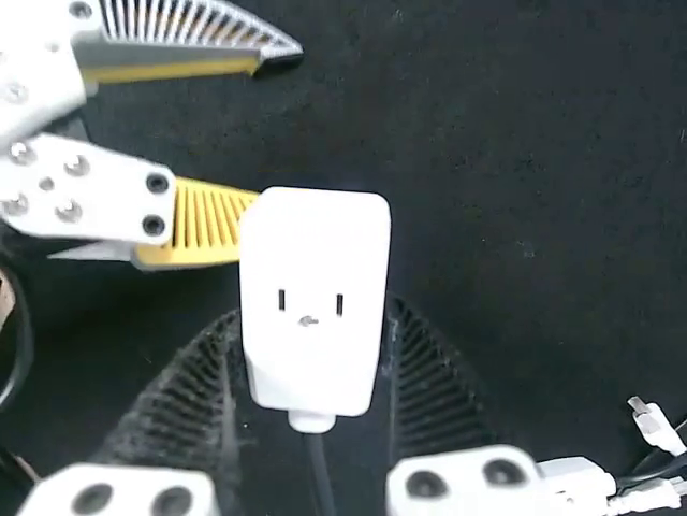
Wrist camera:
What gripper opening do I need for the socket block at x=312, y=268 in centimeters? Leave out the unit.

3.3

